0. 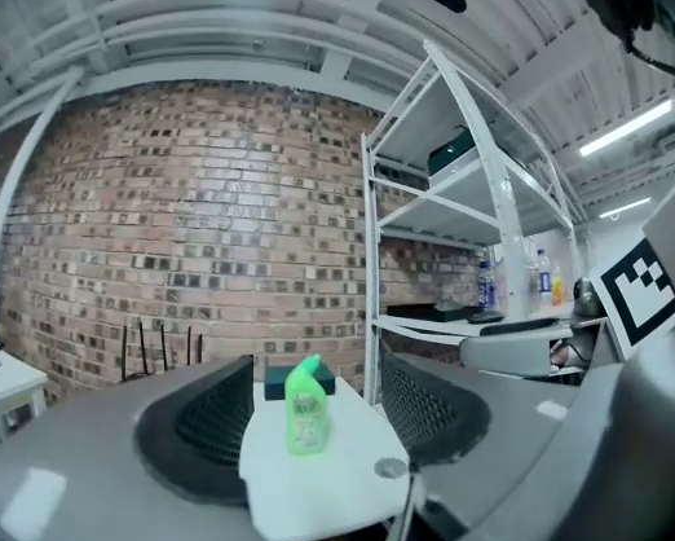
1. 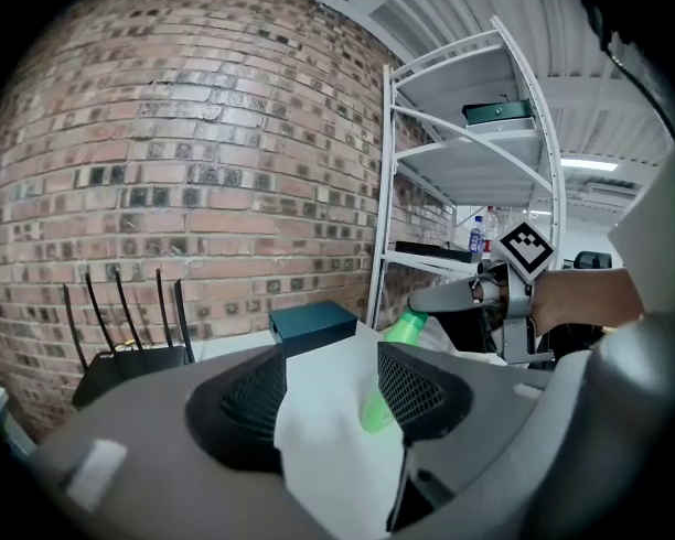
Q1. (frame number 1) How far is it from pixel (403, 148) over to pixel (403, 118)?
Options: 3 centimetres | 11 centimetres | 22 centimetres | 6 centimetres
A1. 22 centimetres

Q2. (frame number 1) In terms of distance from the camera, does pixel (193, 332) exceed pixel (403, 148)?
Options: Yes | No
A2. No

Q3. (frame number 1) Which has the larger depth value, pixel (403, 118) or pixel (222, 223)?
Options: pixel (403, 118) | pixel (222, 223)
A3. pixel (403, 118)

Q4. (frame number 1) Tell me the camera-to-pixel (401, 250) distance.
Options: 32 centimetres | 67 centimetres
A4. 67 centimetres

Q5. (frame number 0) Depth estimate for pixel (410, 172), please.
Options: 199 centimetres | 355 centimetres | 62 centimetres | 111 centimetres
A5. 111 centimetres

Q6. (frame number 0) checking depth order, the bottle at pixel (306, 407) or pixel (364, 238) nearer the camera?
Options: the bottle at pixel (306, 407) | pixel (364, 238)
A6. the bottle at pixel (306, 407)

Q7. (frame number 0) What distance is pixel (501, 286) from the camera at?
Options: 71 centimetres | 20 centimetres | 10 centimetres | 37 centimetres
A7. 71 centimetres

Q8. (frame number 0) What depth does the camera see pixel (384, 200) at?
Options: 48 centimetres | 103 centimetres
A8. 103 centimetres

